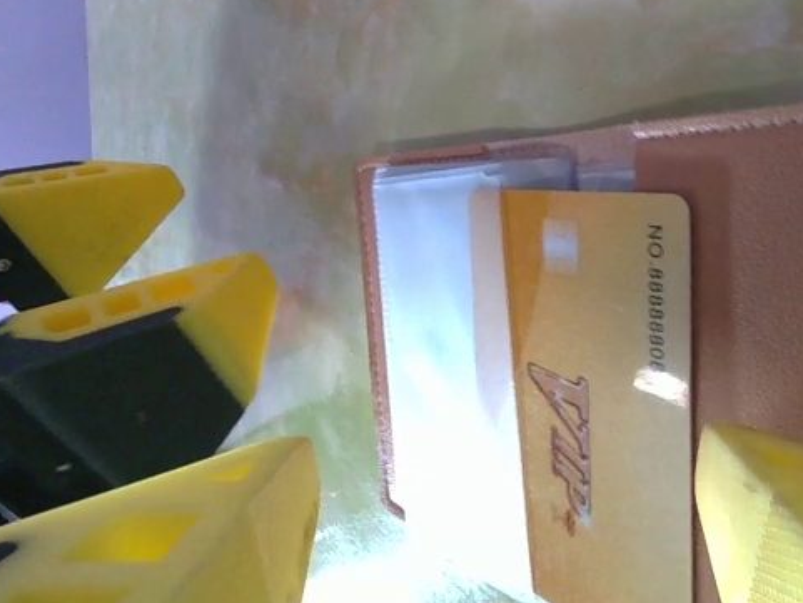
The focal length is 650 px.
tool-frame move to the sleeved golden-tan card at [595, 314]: Right by 1.7cm / up by 0.2cm / forward by 3.4cm.
